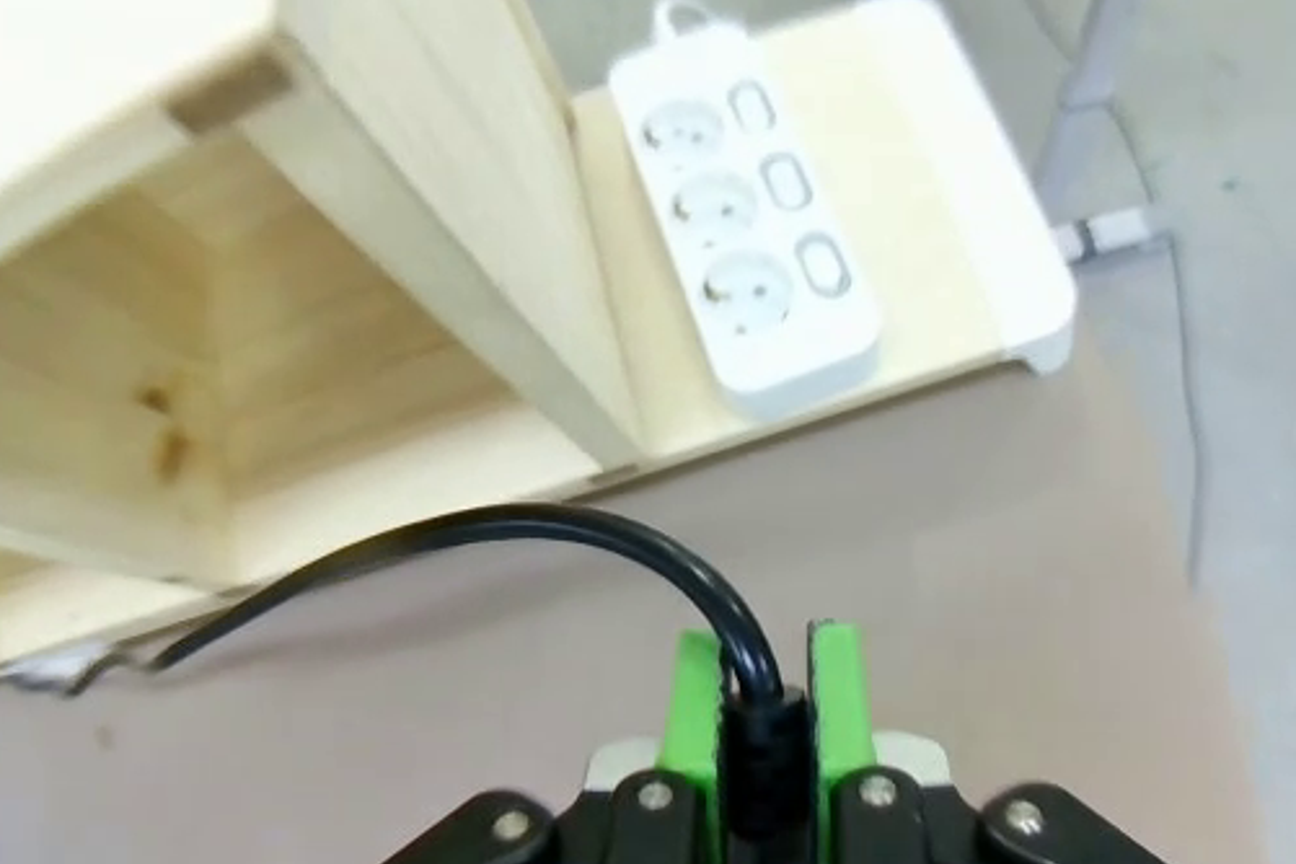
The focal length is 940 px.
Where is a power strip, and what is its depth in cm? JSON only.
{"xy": [743, 239], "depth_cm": 37.9}
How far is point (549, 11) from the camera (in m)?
1.633
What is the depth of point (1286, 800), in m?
1.157
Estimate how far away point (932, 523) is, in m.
0.427
